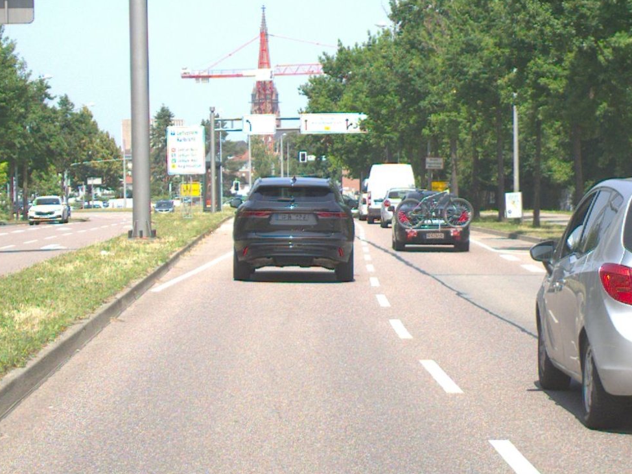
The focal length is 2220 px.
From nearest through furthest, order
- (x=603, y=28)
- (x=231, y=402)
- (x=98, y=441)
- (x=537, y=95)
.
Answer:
(x=98, y=441), (x=231, y=402), (x=603, y=28), (x=537, y=95)

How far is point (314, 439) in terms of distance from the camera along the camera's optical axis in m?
13.2

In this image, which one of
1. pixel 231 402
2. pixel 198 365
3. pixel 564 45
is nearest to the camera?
pixel 231 402

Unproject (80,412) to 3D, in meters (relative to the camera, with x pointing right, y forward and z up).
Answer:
(-1.56, 14.62, -1.15)

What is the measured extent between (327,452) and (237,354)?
23.7ft

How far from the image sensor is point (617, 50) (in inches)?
2103

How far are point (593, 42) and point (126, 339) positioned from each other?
31364 mm

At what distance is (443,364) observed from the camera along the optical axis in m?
18.8

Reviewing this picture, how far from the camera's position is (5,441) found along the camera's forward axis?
42.2ft

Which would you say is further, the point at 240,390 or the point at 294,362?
the point at 294,362

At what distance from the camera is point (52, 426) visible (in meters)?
13.7

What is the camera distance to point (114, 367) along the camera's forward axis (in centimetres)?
1802

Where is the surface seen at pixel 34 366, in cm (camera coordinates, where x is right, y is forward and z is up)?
(-202, 1590, -92)

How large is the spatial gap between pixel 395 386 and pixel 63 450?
184 inches

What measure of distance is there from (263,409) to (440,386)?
2.17 m

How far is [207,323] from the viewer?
23.9 metres

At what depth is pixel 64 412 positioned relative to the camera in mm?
14578

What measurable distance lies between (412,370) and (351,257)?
54.1 ft

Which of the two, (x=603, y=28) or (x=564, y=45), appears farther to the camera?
(x=564, y=45)

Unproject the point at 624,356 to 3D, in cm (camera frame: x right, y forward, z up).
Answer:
(179, 1291, -69)

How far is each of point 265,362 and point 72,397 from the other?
3520 mm

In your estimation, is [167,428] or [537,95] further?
[537,95]

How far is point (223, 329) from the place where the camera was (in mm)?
22714
